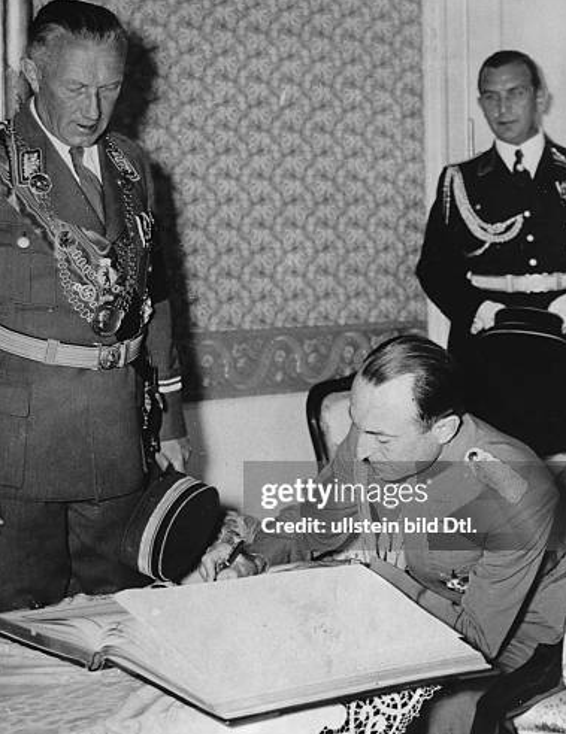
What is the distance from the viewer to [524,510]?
56.9 inches

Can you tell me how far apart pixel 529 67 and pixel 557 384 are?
773 mm

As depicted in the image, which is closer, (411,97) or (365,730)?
(365,730)

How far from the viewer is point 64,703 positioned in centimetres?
101

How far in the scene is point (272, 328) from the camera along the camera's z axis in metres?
2.69

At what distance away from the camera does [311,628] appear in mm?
1064

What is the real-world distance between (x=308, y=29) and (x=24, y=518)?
151cm

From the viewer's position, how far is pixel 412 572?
1.55 meters

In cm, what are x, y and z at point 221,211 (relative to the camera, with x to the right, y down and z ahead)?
(-14, -37, 257)

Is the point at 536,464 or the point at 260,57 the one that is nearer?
the point at 536,464

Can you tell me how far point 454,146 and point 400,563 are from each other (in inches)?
60.6

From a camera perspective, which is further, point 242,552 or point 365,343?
point 365,343

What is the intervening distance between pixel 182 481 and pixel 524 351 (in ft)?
4.26

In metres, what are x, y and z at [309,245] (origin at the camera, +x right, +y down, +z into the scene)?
(0.07, -0.30, 2.72)

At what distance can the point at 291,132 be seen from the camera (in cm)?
265

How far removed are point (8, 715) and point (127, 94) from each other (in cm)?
168

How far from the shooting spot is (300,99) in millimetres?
2644

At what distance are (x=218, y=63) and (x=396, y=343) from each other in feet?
4.09

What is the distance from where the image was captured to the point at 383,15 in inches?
107

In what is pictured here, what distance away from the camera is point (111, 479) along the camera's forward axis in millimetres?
1702

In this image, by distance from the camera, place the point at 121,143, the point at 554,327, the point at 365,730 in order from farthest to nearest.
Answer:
the point at 554,327 → the point at 121,143 → the point at 365,730

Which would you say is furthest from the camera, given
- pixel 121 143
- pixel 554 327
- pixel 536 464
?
pixel 554 327

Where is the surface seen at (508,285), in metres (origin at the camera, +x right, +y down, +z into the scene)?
(0.52, -0.19, 2.57)
